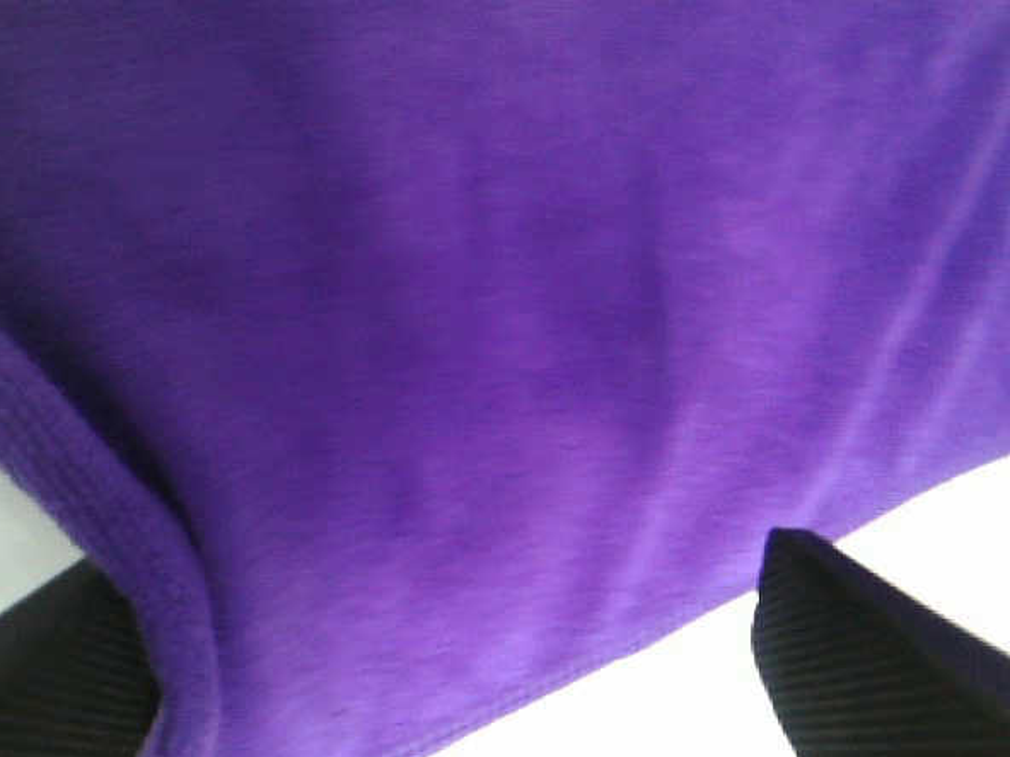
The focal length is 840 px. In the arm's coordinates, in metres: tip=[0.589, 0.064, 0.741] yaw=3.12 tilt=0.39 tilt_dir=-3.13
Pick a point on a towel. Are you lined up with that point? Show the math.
Towel: at (466, 307)
Spot straight below the gripper: (432, 553)
Gap right in the image ≈ 0.005 m
Gap up in the image ≈ 0.038 m
Image right, in the arm's axes = (cos(yaw), sin(yaw)) = (cos(3.12), sin(3.12)) = (-1.000, 0.022)
Image up, in the arm's axes = (-sin(yaw), cos(yaw)) = (-0.022, -1.000)
Move = gap right · image right + gap up · image up = 0.005 · (-1.000, 0.022) + 0.038 · (-0.022, -1.000) = (-0.006, -0.038) m
Goal = tip + move = (0.589, 0.064) + (-0.006, -0.038) = (0.583, 0.026) m
Length of the move = √((-0.006)² + (-0.038)²) = 0.038 m
Lined up (within 0.02 m)? 0.038 ≥ 0.02, so no
